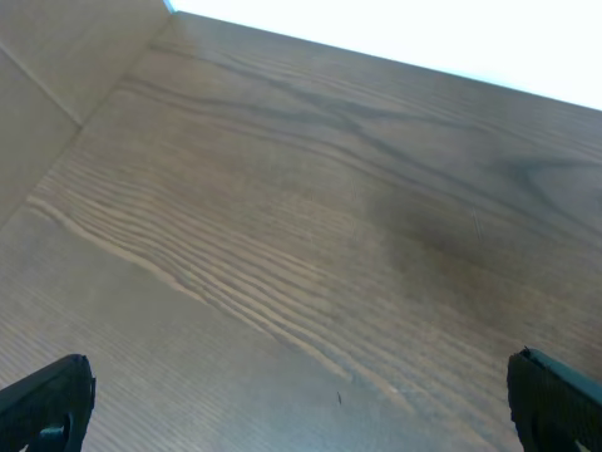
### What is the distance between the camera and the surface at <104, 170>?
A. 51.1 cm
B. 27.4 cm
A

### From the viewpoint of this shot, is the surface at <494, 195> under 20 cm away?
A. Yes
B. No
B

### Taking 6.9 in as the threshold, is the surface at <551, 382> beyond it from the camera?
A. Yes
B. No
B

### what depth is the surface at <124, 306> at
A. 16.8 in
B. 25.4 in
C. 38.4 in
A

